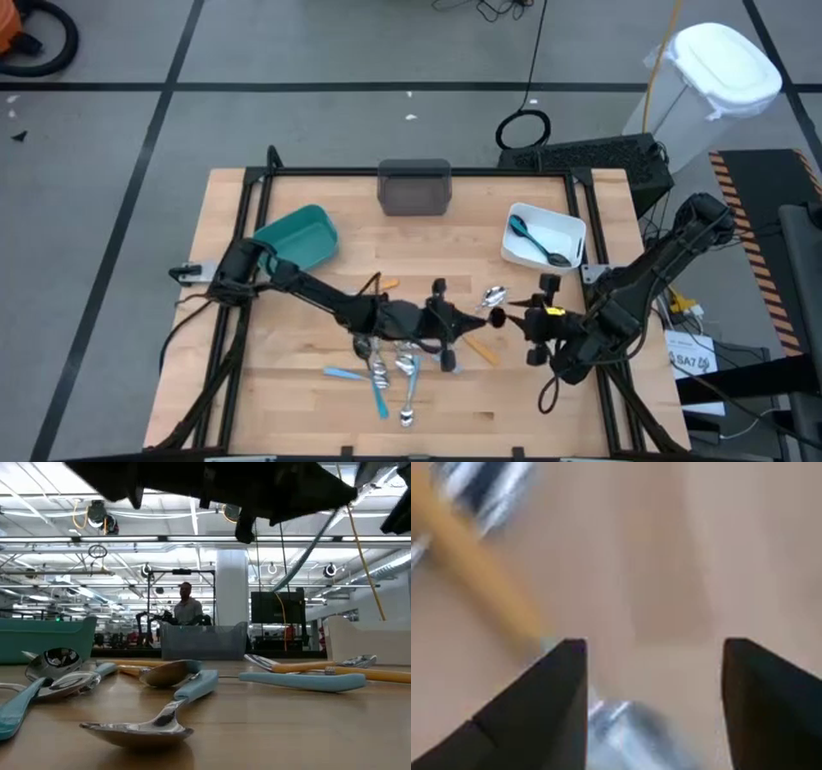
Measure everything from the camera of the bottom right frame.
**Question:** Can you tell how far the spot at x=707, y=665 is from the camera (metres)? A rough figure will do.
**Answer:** about 0.31 metres

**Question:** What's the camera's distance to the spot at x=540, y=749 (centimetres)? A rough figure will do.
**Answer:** about 7 centimetres

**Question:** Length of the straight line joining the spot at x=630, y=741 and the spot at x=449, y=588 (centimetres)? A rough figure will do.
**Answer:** about 10 centimetres

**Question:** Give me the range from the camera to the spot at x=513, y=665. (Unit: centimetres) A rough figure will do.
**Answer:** about 27 centimetres

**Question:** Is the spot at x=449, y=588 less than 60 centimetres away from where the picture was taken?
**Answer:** yes

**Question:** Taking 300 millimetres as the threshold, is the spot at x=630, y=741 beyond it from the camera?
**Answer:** no

